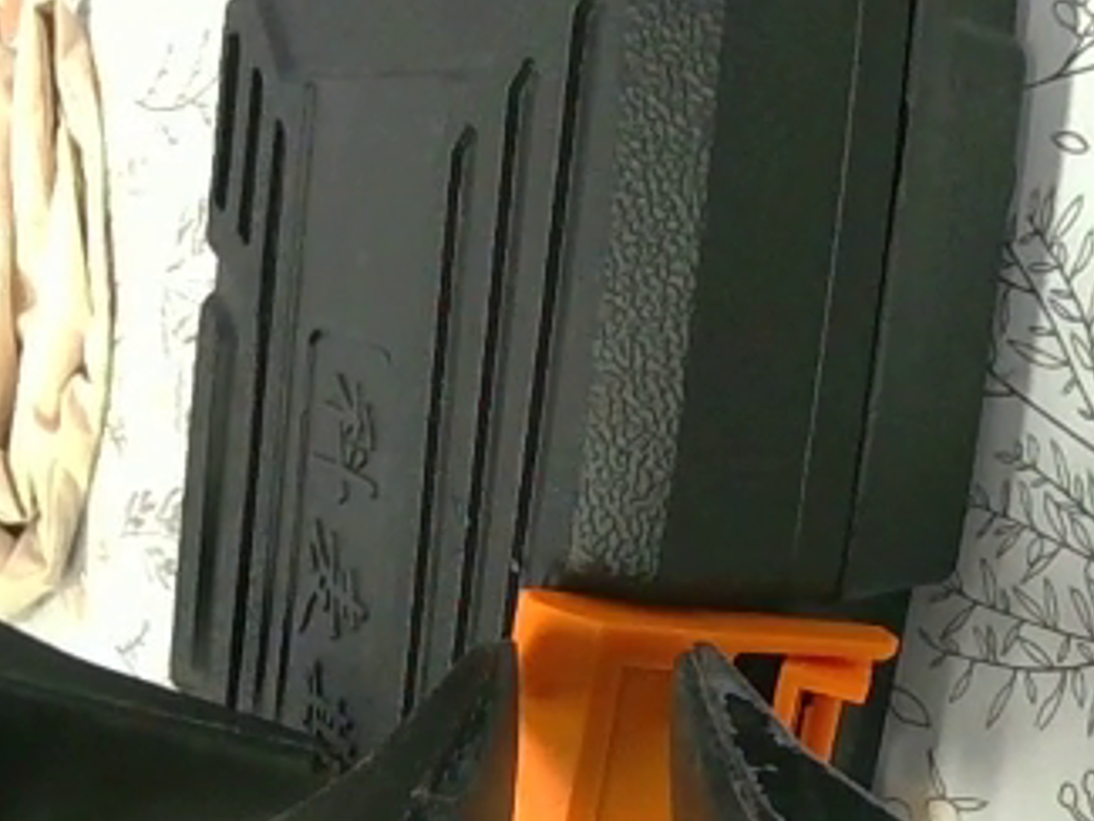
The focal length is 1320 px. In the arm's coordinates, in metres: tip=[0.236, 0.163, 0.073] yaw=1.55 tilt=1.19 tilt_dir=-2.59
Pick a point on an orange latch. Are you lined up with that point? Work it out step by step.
Orange latch: pixel (597, 661)
Going straight down, the gripper lands at: (591, 671)
Offset right in the image: about 0.004 m
Offset up in the image: about 0.001 m
Image right, in the arm's axes = (cos(yaw), sin(yaw)) = (cos(1.55), sin(1.55)) = (0.021, 1.000)
Image up, in the arm's axes = (-sin(yaw), cos(yaw)) = (-1.000, 0.021)
Move = offset right * image right + offset up * image up = 0.004 * (0.021, 1.000) + 0.001 * (-1.000, 0.021) = (-0.001, 0.004) m
Target = tip + move = (0.236, 0.163) + (-0.001, 0.004) = (0.235, 0.167) m
Length of the move = sqrt((-0.001)^2 + 0.004^2) = 0.004 m
Lined up (within 0.02 m)? 0.004 < 0.02, so yes
